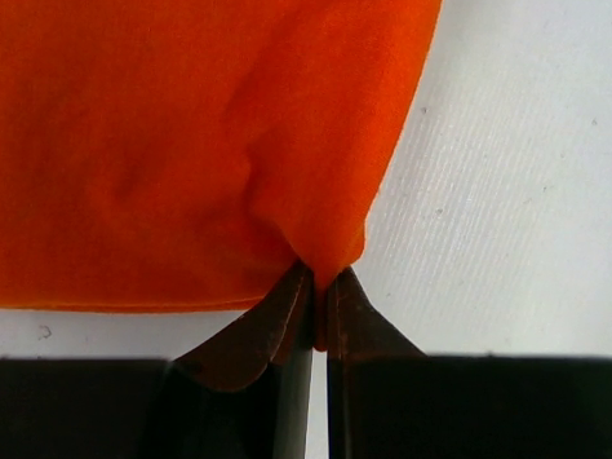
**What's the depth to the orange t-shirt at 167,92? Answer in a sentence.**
The orange t-shirt at 167,92 lies at roughly 14 cm from the camera.

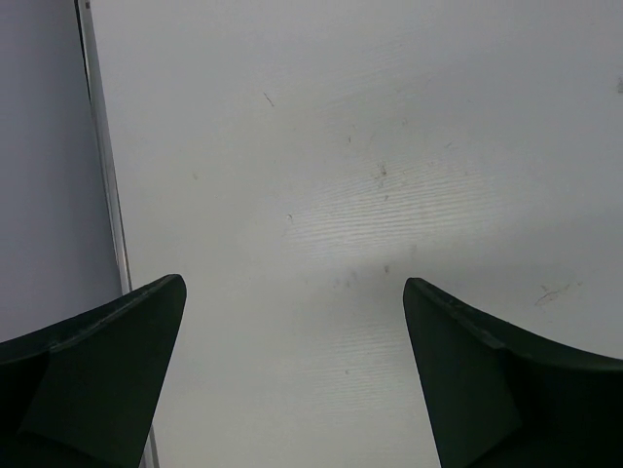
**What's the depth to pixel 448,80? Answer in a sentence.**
Pixel 448,80 lies at roughly 32 cm from the camera.

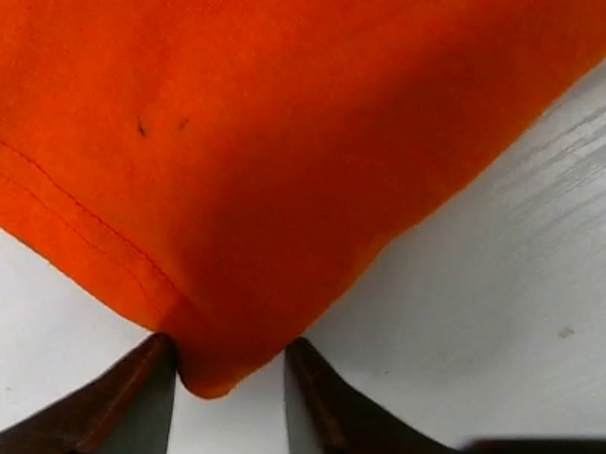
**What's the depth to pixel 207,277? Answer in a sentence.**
Pixel 207,277 lies at roughly 13 cm from the camera.

